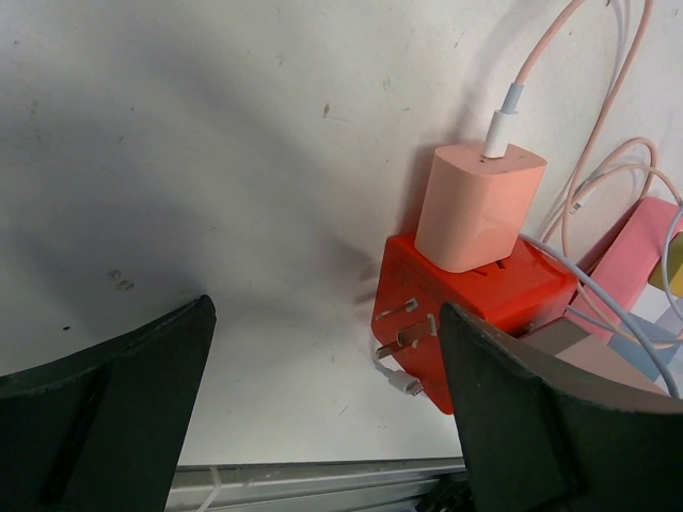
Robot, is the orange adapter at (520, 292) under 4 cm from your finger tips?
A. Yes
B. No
B.
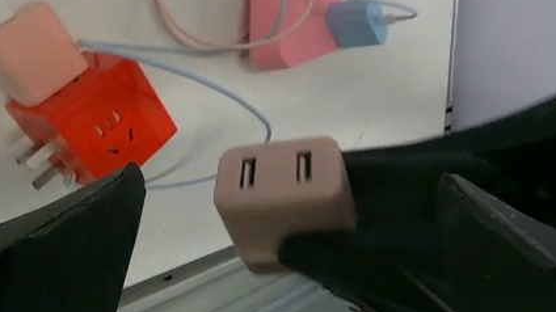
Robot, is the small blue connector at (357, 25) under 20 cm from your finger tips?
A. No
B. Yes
A.
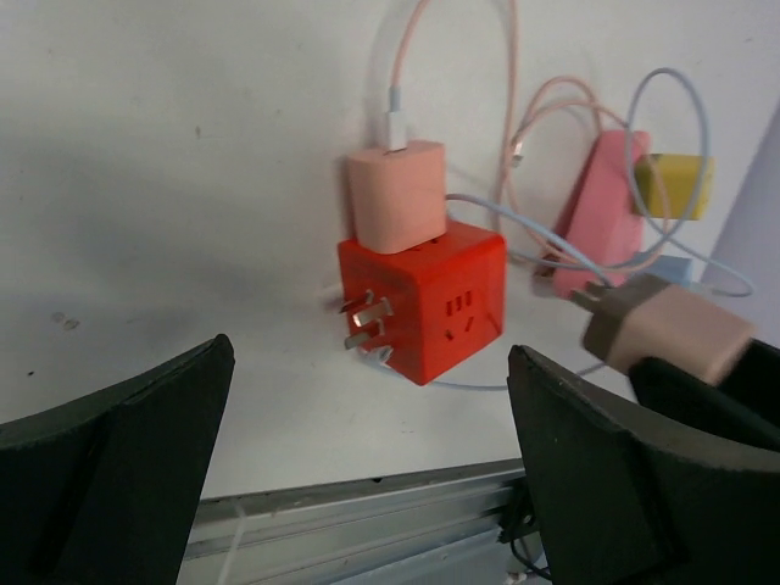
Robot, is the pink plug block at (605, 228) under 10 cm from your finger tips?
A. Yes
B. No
B.
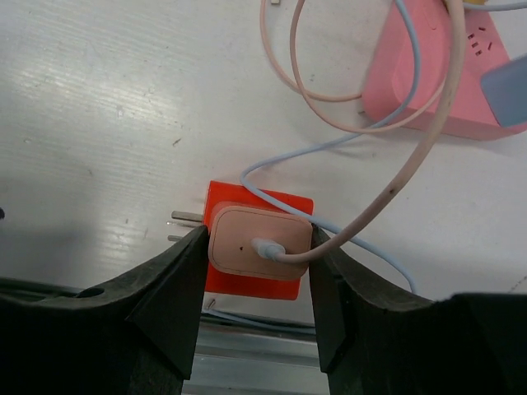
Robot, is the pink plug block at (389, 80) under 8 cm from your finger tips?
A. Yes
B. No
B.
